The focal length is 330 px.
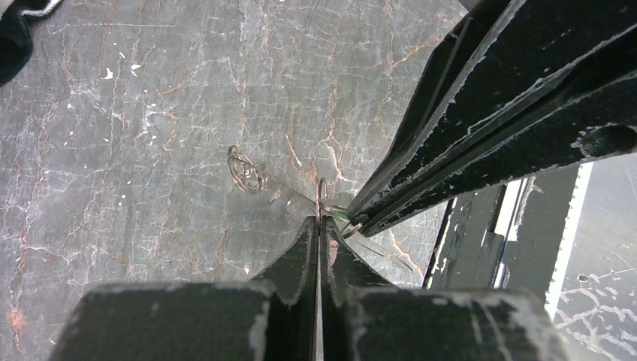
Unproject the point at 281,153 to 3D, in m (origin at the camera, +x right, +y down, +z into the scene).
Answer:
(-0.040, -0.026, 0.310)

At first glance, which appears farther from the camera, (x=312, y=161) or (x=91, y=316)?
(x=312, y=161)

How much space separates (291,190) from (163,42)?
0.191 metres

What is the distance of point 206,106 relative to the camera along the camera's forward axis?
0.310 meters

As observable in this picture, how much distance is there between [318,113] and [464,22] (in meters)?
0.217

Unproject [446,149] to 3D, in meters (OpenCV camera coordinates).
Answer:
(0.033, -0.009, 0.088)

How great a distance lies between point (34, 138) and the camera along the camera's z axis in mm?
296

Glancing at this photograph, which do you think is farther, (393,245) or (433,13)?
(433,13)

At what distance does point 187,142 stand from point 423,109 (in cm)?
24.9

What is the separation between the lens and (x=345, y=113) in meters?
0.319

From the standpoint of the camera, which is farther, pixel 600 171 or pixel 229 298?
pixel 600 171

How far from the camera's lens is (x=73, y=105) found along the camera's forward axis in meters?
0.301

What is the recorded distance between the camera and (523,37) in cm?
6.4

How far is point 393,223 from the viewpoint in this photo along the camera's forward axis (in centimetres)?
11.1

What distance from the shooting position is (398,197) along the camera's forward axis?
10.5cm

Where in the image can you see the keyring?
[321, 197]

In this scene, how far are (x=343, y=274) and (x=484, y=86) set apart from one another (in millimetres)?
56

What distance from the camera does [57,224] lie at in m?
0.289
